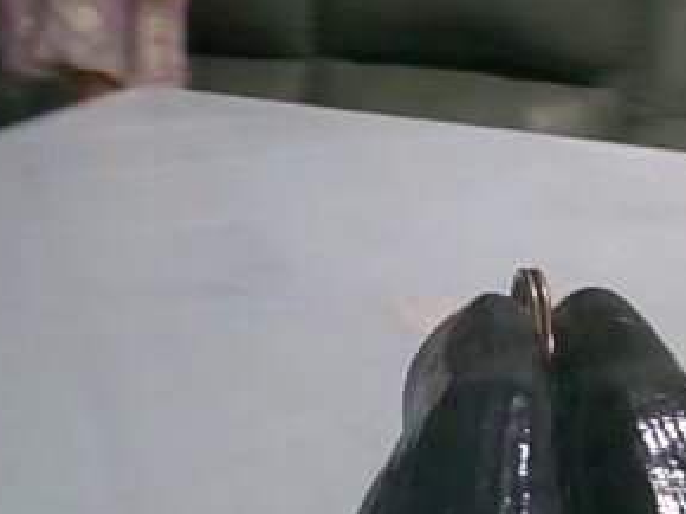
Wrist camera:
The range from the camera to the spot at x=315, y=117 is 0.915m.
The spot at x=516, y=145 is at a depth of 0.869m.
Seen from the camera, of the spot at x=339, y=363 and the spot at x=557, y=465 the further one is the spot at x=339, y=363.
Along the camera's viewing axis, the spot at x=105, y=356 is 0.394m out.
